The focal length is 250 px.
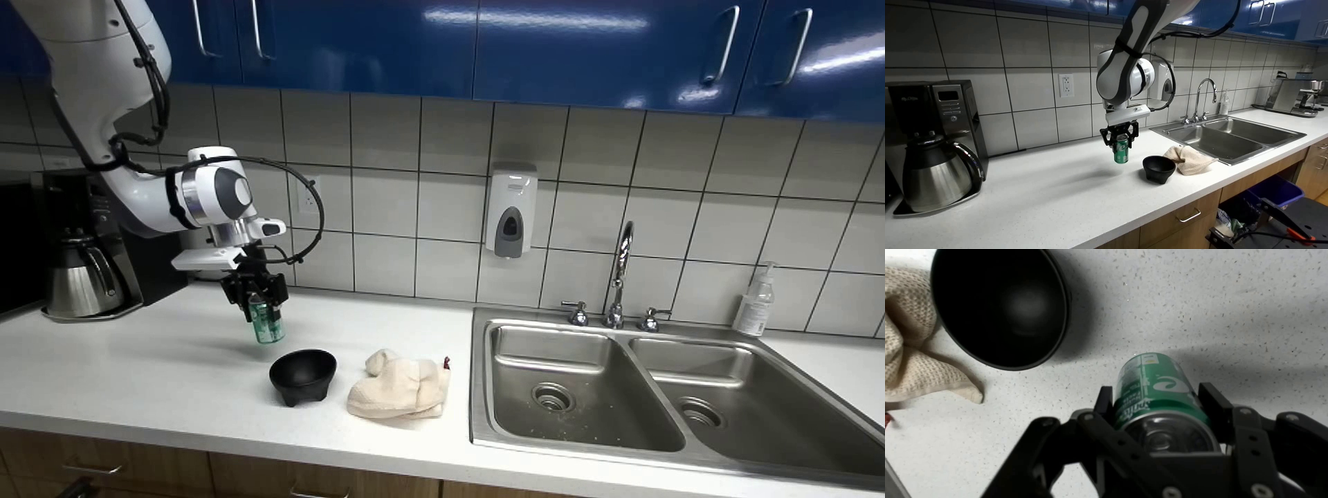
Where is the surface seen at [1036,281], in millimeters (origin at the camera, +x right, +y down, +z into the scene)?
(-70, -90, 248)

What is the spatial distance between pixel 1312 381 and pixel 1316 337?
4.7 cm

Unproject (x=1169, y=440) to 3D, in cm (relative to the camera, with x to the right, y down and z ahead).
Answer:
(3.0, 3.3, 12.7)

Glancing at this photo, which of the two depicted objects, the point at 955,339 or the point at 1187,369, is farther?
the point at 1187,369

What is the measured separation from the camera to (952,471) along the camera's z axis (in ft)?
1.262

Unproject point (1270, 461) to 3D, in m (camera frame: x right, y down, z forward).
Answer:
(0.055, 0.030, 0.085)

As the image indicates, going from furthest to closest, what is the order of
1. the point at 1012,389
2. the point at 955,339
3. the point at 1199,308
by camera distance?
the point at 1012,389, the point at 1199,308, the point at 955,339

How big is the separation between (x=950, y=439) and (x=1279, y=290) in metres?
0.435

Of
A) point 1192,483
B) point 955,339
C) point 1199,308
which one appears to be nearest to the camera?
point 1192,483

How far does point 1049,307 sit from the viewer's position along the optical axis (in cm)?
25.5

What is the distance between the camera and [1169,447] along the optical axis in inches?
5.02

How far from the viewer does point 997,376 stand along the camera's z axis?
306 millimetres

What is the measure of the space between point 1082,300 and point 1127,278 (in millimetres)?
50

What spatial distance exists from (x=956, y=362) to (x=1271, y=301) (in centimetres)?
34.3

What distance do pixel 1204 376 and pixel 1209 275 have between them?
10.1cm

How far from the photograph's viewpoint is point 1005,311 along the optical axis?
256 millimetres

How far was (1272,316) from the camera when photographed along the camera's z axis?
9.47 inches

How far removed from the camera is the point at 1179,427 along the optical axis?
125 mm

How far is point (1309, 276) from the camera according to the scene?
0.224 metres

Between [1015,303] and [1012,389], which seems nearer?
[1015,303]

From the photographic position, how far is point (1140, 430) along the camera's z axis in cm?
12.6

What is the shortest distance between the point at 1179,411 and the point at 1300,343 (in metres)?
0.200

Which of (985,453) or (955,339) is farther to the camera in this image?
(985,453)
